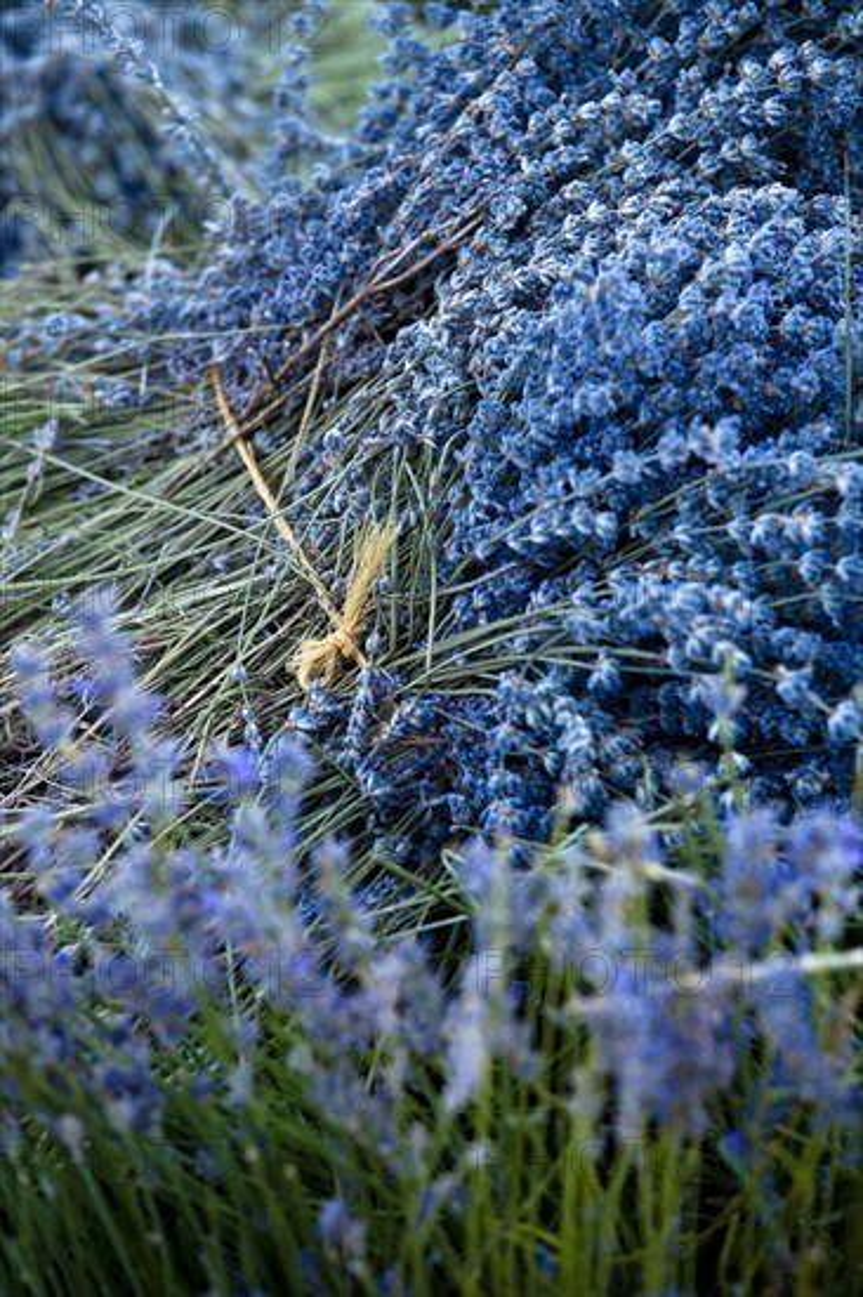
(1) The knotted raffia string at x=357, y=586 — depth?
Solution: approx. 966 millimetres
